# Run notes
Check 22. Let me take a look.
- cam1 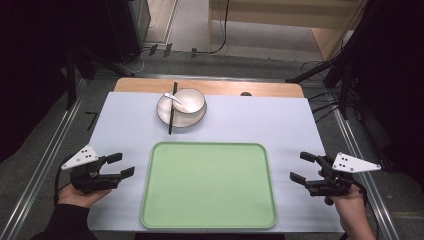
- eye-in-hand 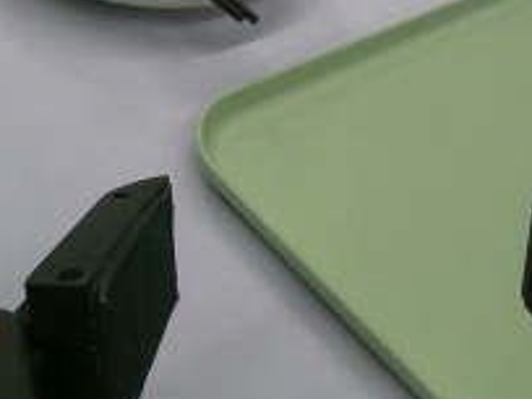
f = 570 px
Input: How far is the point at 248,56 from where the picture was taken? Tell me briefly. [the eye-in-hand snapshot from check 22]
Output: Roughly 0.287 m from the viewpoint.
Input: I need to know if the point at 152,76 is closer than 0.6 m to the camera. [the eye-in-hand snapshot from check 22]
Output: Yes
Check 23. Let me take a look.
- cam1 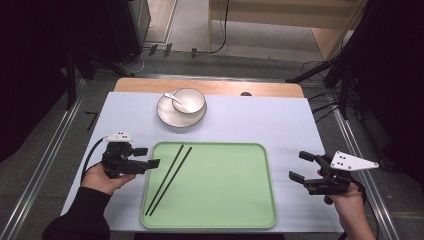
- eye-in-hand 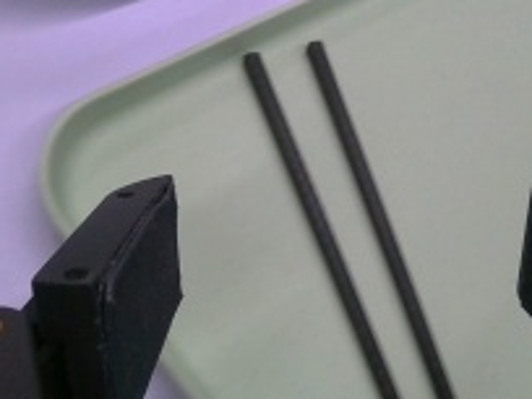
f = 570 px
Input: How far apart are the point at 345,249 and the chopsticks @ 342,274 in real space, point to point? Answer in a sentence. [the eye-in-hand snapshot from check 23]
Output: It's about 0.011 m.
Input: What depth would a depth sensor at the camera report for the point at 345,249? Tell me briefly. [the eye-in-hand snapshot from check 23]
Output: Estimated at 0.196 m.
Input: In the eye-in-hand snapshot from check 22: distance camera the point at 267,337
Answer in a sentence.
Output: It's 0.188 m away.
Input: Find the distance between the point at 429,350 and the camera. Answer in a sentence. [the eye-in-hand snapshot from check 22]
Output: It's about 0.188 m away.
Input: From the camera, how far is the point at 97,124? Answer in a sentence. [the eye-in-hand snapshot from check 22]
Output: The depth is 0.240 m.
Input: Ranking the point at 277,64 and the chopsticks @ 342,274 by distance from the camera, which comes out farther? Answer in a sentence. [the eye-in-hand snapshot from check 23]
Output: The farther one is the point at 277,64.
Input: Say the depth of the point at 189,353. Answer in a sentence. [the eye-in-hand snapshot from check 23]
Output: That's 0.166 m.
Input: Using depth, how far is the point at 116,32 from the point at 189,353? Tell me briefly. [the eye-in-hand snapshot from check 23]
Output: About 0.125 m.
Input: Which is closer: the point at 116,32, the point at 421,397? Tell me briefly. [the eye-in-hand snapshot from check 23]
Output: Closer: the point at 421,397
